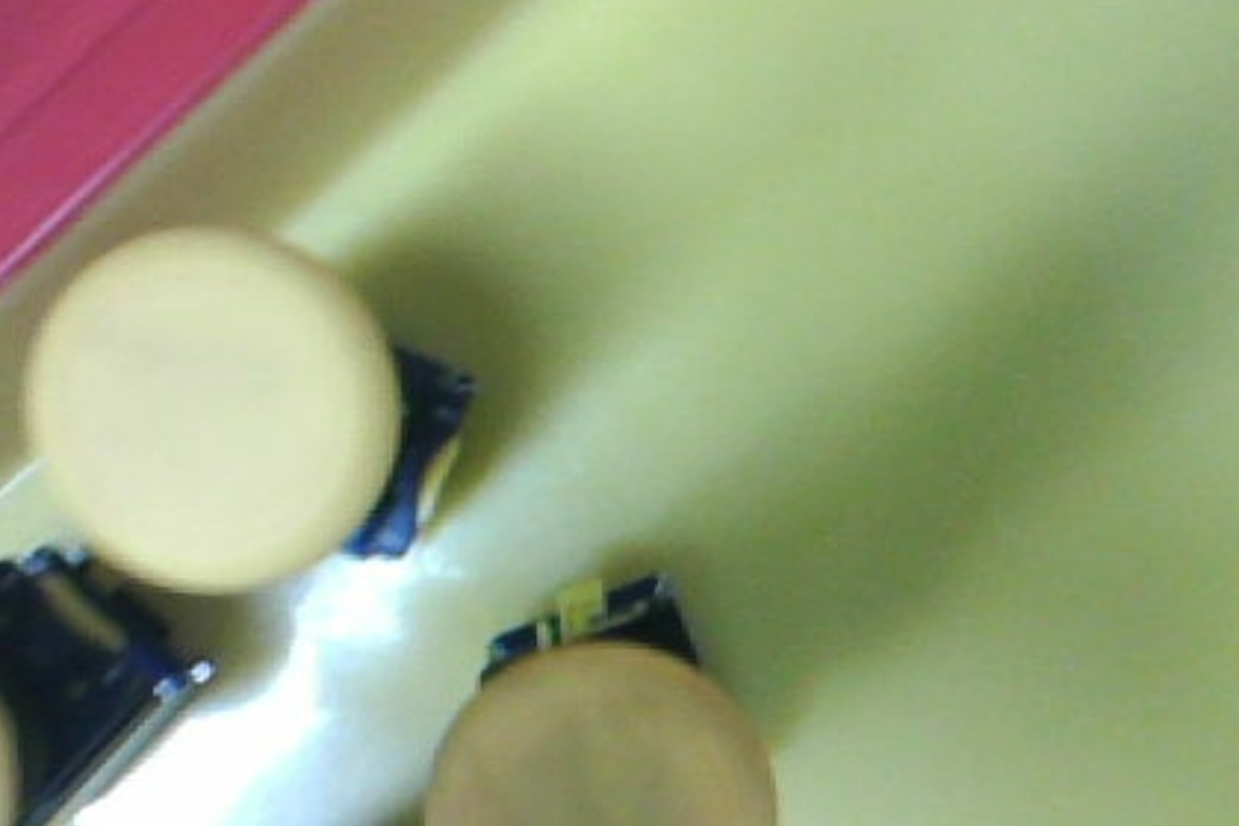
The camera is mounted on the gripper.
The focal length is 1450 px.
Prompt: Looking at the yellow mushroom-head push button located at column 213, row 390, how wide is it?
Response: About 39 mm, judging by the image.

